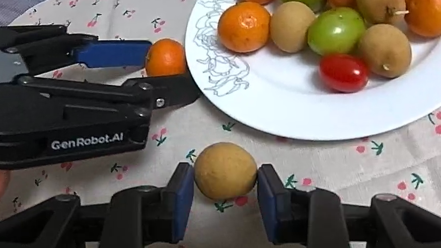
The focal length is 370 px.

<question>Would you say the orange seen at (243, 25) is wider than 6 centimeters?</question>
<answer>no</answer>
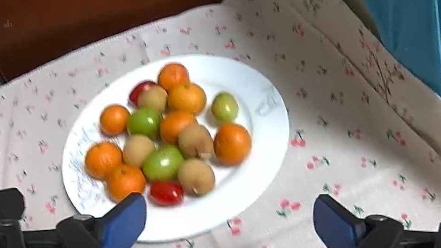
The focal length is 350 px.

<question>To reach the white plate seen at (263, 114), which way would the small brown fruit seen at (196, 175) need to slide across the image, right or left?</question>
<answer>right</answer>
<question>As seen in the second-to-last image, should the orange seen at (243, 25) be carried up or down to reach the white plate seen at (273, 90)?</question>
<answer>down</answer>
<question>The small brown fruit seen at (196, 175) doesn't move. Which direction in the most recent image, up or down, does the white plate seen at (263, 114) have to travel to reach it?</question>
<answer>down</answer>
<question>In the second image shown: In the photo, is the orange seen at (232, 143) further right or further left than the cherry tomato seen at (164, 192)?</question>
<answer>right</answer>
